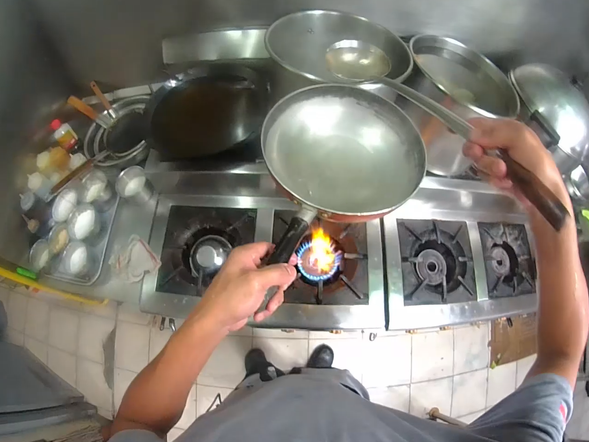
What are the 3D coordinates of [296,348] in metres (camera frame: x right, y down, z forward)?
(0.014, 0.673, 1.406)

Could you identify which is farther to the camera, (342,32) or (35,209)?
(35,209)

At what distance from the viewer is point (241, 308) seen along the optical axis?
28.8cm

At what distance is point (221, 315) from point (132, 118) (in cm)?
99.4

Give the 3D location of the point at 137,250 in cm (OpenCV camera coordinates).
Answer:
(-49.8, 9.5, 80.8)

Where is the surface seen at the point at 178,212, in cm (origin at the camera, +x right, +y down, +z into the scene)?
(-40.1, -3.1, 92.7)

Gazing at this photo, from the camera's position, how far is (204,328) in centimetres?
28.4

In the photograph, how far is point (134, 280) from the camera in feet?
2.572

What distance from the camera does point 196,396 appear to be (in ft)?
4.204

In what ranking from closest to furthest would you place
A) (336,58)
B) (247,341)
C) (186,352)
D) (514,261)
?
(186,352), (336,58), (514,261), (247,341)

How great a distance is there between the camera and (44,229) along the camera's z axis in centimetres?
73.5

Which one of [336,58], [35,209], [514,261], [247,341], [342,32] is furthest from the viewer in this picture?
[247,341]

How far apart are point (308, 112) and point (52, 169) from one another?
89.8 cm

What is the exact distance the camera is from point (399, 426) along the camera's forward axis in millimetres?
263

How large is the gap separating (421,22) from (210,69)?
755mm

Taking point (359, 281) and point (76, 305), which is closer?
point (359, 281)

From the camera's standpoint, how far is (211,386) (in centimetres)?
128.9

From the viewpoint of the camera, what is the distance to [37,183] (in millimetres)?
687

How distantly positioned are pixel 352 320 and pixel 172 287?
22.31 inches

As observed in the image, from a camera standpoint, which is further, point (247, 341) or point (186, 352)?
point (247, 341)

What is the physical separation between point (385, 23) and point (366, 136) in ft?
1.853

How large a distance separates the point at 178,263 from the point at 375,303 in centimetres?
62.8

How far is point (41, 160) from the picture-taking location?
2.262 feet
